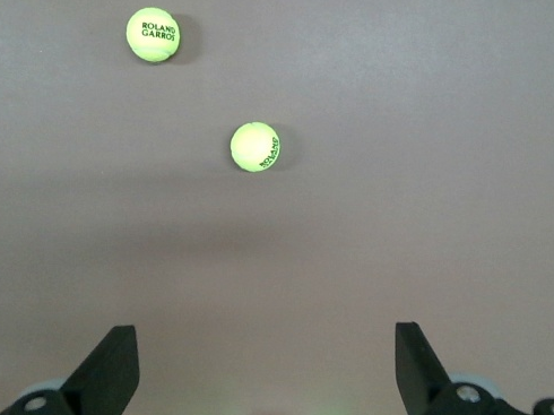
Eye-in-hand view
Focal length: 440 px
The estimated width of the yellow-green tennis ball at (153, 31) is 6 centimetres.
